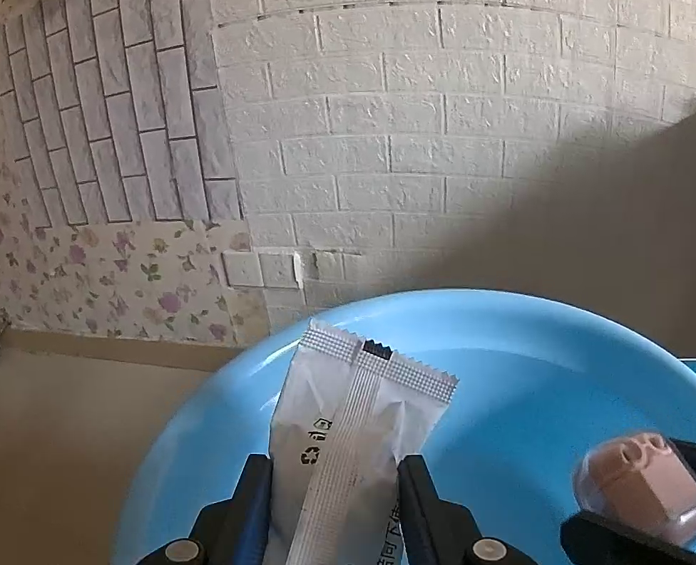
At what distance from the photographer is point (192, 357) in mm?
1131

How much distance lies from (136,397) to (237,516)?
119.8cm

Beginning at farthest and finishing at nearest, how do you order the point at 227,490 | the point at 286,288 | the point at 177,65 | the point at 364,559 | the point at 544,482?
1. the point at 286,288
2. the point at 177,65
3. the point at 544,482
4. the point at 227,490
5. the point at 364,559

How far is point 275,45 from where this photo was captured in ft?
2.23

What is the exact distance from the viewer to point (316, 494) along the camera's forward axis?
96mm

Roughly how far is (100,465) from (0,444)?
44.1cm

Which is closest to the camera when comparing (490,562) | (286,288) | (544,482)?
(490,562)

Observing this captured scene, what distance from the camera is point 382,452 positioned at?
11.0 cm

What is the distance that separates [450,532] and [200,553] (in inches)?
1.99

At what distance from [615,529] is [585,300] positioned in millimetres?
838

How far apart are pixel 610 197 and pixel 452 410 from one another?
2.175 feet

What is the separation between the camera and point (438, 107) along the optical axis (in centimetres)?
69.2

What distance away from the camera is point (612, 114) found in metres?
0.62

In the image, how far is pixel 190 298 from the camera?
40.75 inches

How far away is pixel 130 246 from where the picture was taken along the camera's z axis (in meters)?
0.98

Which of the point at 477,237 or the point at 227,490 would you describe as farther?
the point at 477,237

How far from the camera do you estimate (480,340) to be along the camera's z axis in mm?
230

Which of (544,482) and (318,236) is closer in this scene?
(544,482)

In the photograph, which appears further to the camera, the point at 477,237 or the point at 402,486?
the point at 477,237

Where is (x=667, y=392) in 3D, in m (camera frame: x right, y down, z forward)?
(0.158, 0.047, 0.169)

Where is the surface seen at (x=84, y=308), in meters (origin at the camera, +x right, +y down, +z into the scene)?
(-0.786, 0.050, 1.144)

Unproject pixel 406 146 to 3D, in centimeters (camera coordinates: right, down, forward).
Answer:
(10.2, -24.1, 74.1)

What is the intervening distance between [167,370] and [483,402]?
3.696 feet
